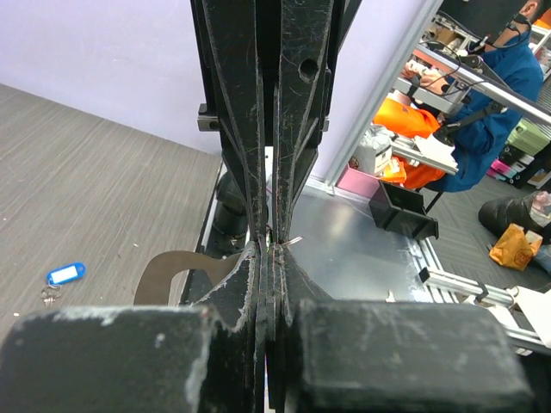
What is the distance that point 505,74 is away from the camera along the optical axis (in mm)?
1354

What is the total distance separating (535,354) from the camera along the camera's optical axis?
2.514ft

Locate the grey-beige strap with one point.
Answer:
(168,274)

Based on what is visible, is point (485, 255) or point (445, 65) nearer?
point (445, 65)

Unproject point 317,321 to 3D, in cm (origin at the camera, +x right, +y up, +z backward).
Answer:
(0.4, -1.2, -3.5)

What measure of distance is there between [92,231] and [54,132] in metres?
0.294

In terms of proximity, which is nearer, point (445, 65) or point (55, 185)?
point (55, 185)

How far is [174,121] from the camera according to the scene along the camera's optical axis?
83.6 centimetres

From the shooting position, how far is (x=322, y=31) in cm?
13.8

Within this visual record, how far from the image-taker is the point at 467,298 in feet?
2.572

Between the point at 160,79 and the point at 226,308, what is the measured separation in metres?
0.810

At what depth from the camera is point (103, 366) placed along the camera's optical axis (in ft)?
0.101

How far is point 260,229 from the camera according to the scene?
5.86 inches

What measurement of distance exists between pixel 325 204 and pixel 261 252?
0.752 metres

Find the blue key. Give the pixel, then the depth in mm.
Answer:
(66, 274), 470 mm

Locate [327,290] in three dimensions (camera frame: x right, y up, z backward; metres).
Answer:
(0.098, -0.157, -0.647)

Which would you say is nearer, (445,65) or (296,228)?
(296,228)

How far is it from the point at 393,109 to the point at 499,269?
1.953m

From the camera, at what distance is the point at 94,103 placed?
80.8 centimetres
